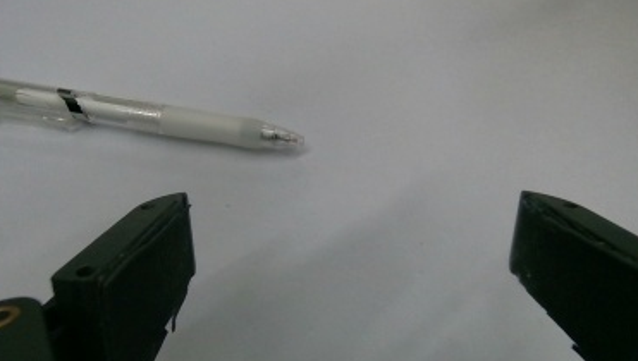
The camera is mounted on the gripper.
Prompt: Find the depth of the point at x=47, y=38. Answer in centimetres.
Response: About 16.9 cm

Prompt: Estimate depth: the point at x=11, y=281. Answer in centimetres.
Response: About 11.6 cm

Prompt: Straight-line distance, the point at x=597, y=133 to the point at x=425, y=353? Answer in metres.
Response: About 0.125 m

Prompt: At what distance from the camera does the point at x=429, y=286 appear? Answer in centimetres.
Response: About 12.5 cm

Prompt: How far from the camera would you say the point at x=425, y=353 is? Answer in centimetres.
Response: About 11.5 cm

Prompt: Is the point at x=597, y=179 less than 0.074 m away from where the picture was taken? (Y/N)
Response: N

